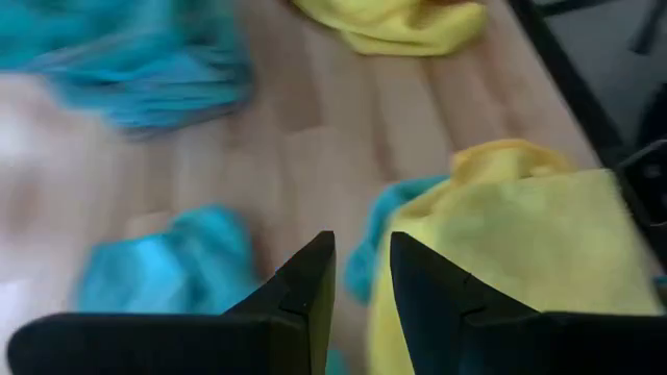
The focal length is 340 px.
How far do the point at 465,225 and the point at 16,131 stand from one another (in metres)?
0.426

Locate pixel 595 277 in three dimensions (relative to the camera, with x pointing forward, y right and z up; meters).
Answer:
(0.169, 0.131, -0.044)

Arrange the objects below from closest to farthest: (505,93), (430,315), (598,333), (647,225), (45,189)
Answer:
1. (598,333)
2. (430,315)
3. (647,225)
4. (505,93)
5. (45,189)

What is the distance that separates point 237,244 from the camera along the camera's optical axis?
240 millimetres

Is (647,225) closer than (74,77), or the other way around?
(647,225)

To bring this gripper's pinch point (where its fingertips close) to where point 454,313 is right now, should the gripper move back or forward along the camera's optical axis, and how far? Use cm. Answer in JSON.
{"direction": "back", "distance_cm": 4.8}

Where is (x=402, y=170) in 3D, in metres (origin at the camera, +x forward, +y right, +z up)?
(0.257, 0.051, 0.015)

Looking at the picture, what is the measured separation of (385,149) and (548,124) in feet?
0.408

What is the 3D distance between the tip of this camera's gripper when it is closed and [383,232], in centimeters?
9.3

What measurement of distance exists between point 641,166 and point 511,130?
80 mm

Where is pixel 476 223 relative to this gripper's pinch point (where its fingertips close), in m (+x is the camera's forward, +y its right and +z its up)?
(0.050, 0.057, 0.004)

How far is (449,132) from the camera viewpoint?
263 millimetres

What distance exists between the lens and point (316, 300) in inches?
2.56

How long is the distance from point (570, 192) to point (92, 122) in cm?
39.5

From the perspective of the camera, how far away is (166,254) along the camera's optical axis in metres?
0.241

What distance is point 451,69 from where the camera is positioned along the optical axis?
28.5cm

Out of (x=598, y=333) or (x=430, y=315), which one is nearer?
(x=598, y=333)

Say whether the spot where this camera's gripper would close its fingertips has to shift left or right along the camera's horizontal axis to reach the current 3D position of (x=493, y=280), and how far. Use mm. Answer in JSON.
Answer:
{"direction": "right", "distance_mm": 65}

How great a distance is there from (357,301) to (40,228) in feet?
0.910

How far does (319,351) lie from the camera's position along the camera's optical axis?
7.3cm

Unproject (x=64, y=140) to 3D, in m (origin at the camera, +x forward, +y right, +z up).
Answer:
(0.321, -0.261, 0.049)

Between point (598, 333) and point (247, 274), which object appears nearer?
point (598, 333)

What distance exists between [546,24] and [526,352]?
0.335 metres

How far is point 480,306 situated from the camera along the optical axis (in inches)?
2.38

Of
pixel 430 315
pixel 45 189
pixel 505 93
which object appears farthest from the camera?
pixel 45 189

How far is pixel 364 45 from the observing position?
0.300 meters

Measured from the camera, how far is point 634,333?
1.39 inches
